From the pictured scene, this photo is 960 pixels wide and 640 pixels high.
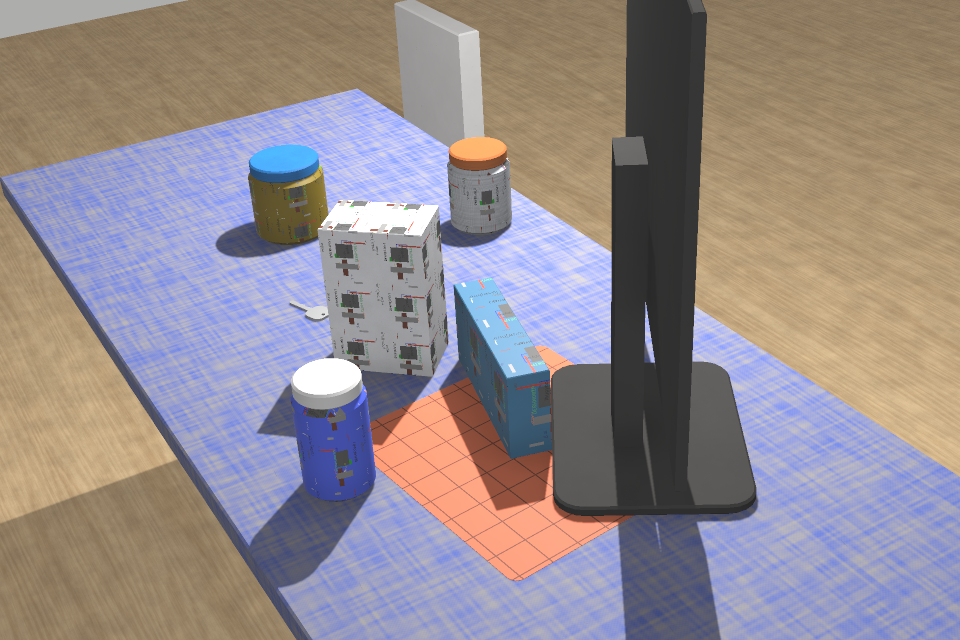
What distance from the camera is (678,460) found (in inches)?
32.46

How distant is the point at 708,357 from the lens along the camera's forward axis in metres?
1.246

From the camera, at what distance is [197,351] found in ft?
4.278

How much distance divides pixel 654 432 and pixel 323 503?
29.9 centimetres

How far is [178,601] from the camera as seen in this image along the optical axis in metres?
2.226

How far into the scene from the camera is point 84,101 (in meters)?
4.413

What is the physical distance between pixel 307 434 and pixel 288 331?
303 mm

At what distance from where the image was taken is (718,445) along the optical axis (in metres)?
1.105

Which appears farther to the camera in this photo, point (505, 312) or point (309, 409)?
point (505, 312)

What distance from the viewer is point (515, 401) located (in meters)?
1.090

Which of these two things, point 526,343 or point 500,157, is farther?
point 500,157

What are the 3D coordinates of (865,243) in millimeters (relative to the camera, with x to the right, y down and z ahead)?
(988, -196, 3232)

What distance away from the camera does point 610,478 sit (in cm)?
107.3

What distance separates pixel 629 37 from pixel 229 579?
1.442 m

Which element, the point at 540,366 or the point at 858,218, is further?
the point at 858,218

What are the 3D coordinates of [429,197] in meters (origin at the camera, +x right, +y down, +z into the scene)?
(-0.064, -0.155, 1.594)

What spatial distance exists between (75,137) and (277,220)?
2904 millimetres
